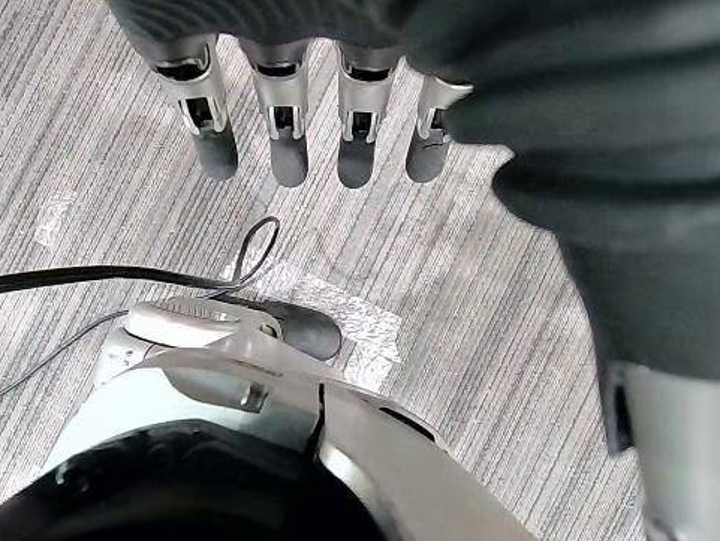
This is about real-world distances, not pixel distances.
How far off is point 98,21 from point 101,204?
around 23.5cm
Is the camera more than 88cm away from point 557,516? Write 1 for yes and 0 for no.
0
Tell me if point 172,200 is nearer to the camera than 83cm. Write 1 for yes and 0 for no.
1
